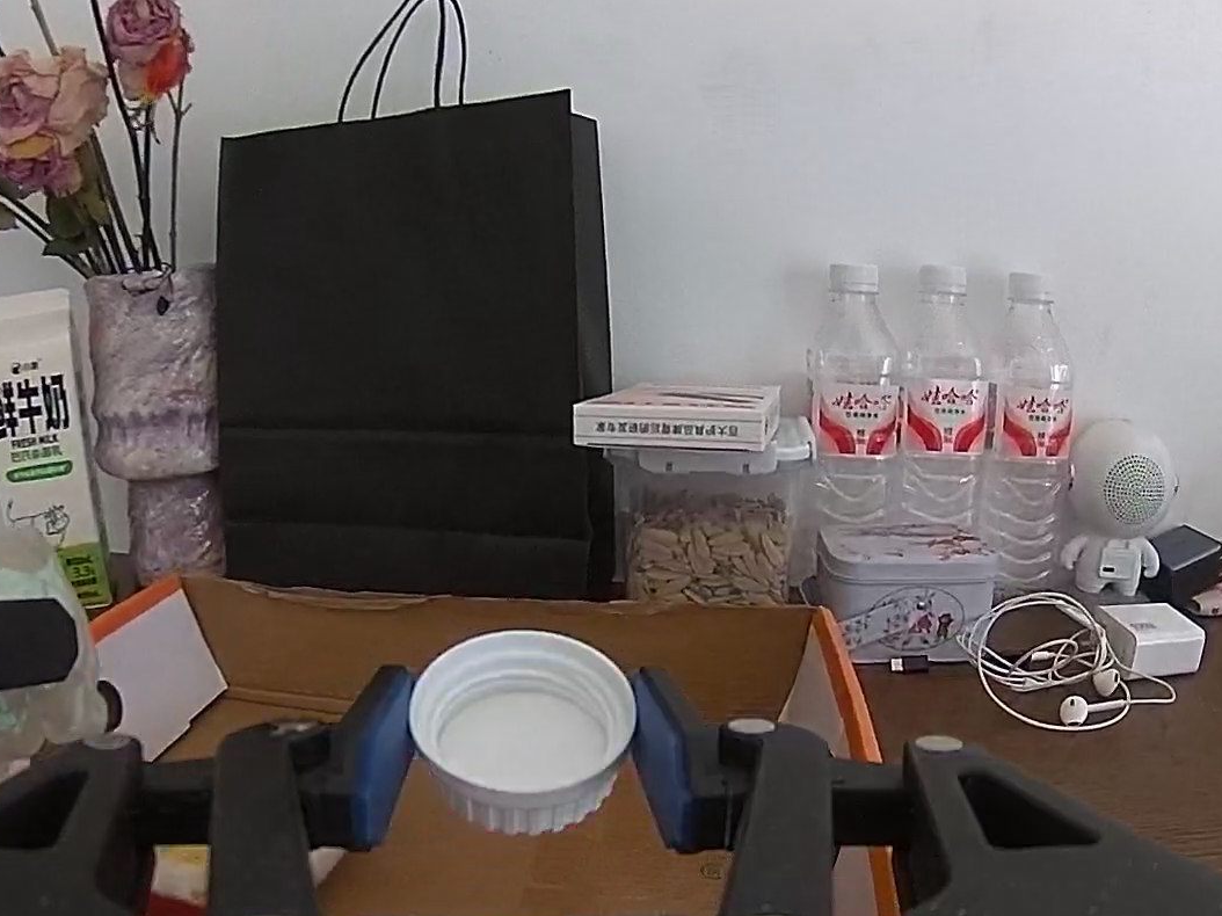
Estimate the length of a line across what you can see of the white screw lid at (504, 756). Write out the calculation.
Real span ≈ 3.3 cm
Edge pixels: (475, 825), (557, 634)
Span in the image = sqrt((557 - 475)^2 + (825 - 634)^2) = 208 px
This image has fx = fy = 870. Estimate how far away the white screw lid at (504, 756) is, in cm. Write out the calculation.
Depth = focal length * real span / span in the image = 870 * 3.3 / 208 = 13.8 cm
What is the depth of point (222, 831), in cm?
7.2
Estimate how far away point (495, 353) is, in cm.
50.4
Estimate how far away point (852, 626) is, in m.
0.46
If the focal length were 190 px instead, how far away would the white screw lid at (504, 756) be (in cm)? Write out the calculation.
Depth = focal length * real span / span in the image = 190 * 3.3 / 208 = 3.0 cm
